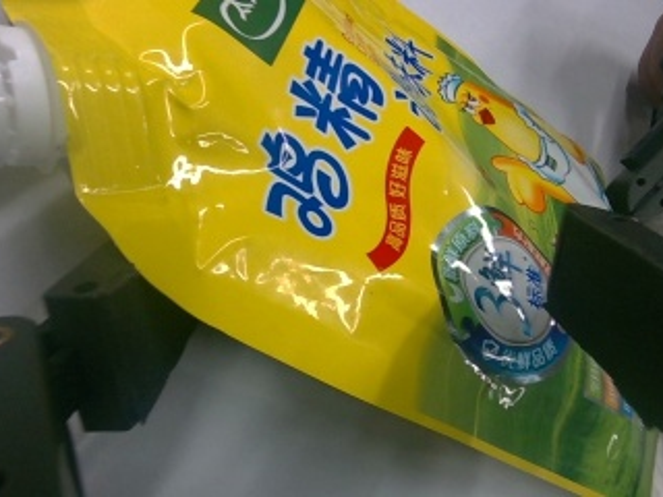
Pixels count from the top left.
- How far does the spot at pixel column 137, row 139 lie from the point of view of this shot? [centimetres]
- 7.6 centimetres
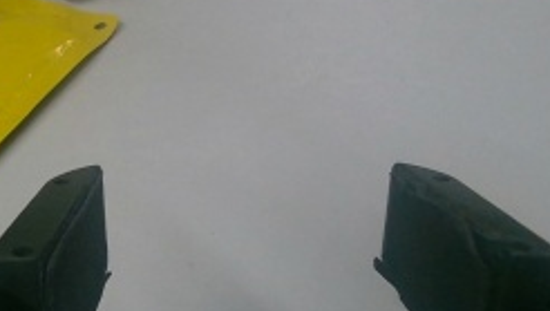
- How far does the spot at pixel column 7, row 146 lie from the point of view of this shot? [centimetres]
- 20.5 centimetres
